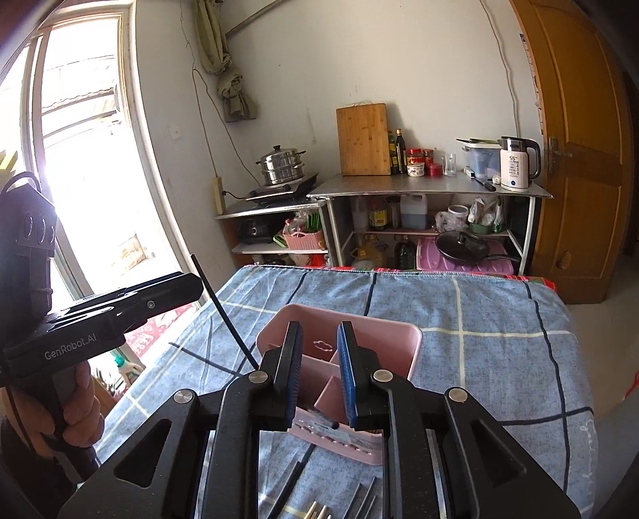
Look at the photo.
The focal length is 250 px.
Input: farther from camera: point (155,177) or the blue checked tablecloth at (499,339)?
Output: Point (155,177).
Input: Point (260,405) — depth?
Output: Approx. 68 mm.
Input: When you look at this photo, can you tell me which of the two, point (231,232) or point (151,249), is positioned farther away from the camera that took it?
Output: Point (151,249).
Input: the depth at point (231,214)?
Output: Approx. 1370 mm.
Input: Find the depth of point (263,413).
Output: Approx. 64 mm.
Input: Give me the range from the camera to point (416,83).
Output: Approx. 1017 mm.
